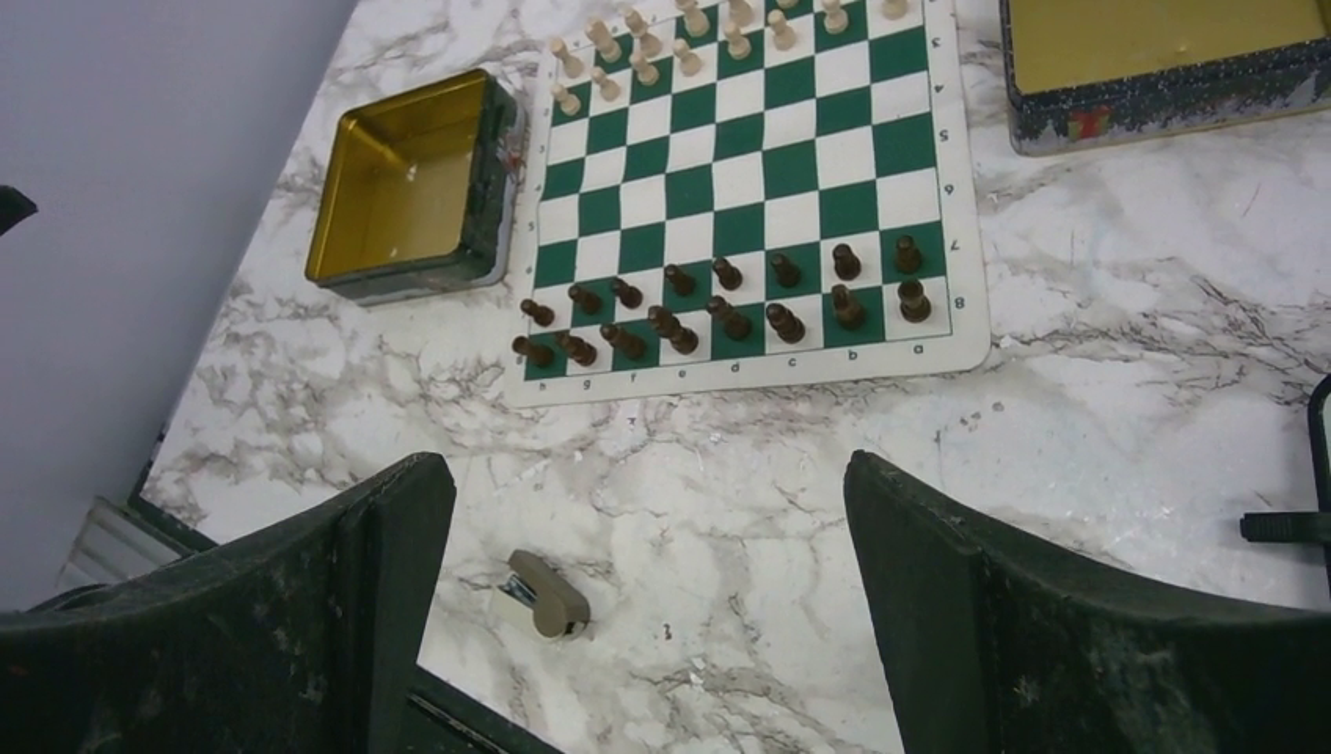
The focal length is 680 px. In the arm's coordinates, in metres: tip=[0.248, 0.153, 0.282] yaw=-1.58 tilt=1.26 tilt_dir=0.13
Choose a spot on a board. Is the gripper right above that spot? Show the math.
Board: pixel (788, 153)
Going straight down, the gripper lands at: (859, 568)
Gap right in the image ≈ -0.016 m
Gap up in the image ≈ 0.276 m
Image right, in the arm's axes = (cos(yaw), sin(yaw)) = (cos(-1.58), sin(-1.58)) = (-0.009, -1.000)
Image up, in the arm's axes = (-sin(yaw), cos(yaw)) = (1.000, -0.009)
Move = gap right × image right + gap up × image up = -0.016 × (-0.009, -1.000) + 0.276 × (1.000, -0.009) = (0.276, 0.014) m
New position = tip + move = (0.248, 0.153) + (0.276, 0.014) = (0.524, 0.167) m
Distance to move = √(0.276² + 0.014²) = 0.276 m
Lined up (within 0.02 m)? 0.276 ≥ 0.02, so no
